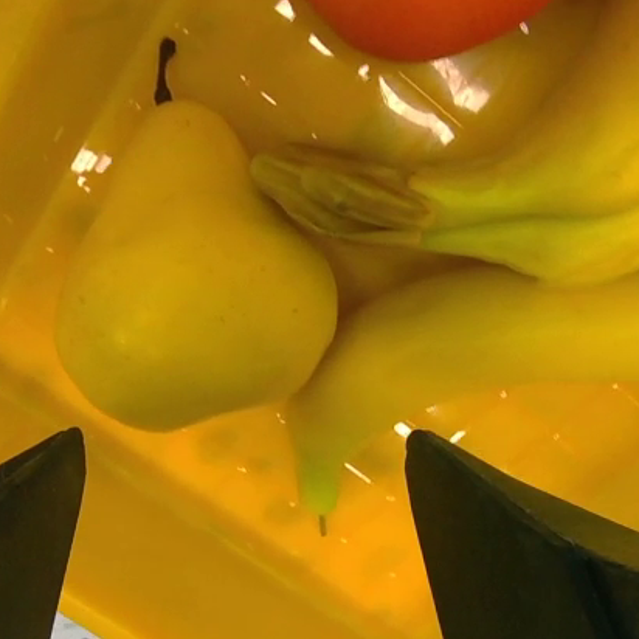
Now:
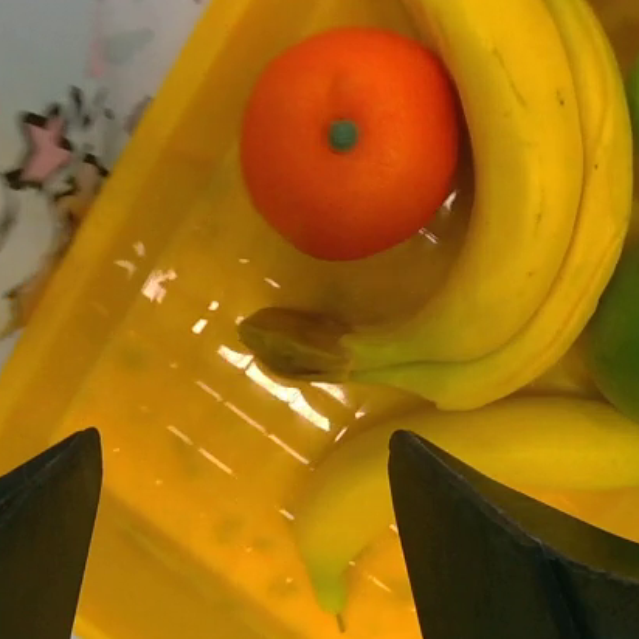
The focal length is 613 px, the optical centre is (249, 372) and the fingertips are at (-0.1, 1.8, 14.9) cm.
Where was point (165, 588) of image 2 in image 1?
[137, 519]
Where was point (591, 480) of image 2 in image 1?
out of view
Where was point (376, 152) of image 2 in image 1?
out of view
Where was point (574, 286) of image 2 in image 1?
out of view
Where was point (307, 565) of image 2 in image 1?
[315, 483]
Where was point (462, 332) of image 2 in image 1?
[628, 163]
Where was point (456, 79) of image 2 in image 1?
out of view
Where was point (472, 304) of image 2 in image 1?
out of view
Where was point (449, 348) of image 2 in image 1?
[590, 190]
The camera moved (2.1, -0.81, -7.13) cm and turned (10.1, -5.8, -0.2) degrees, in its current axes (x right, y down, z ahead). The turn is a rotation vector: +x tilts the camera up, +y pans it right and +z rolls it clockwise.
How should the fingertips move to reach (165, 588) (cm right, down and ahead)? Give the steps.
Match in image 1: (137, 519)
Lens distortion: small
Corrected for the turn = (137, 519) rotated by (-10.1, 5.8, 0.2) degrees = (195, 636)
Shift in y = 636 − 588 = 48 px
Pixels from centre = 636 − 372 = 264 px
Depth = (focal length × move down − pixels from centre × move ahead) ÷ shift = (613 × (-0.81) − 264 × (-7.13)) ÷ 48 = (-496.53 − (-1882.32)) ÷ 48 = 1385.79 ÷ 48 = 28.9 cm
Right of the camera = (x − centre x) × depth ÷ focal length = (165 − 249) × 28.9 ÷ 613 = -4.0 cm
Down from the camera = (y − centre y) × depth ÷ focal length = (588 − 372) × 28.9 ÷ 613 = 10.2 cm
Offset = (right, down, depth) − fingertips = (-4.0, 10.2, 28.9) − (-0.1, 1.8, 14.9) = (-3.9, 8.4, 14.0) cm
Between the fingers? no
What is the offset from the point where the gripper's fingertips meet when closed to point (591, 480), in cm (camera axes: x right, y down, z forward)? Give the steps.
Match in image 1: out of view, so can't triangulate
Depth ≈ 22.5 cm
Right of the camera ≈ 12.7 cm
Down from the camera ≈ 4.0 cm
Offset = (right, down, depth) − fingertips = (12.7, 4.0, 22.5) − (-0.1, 1.8, 14.9) = (12.8, 2.2, 7.6) cm
Between the fingers? no
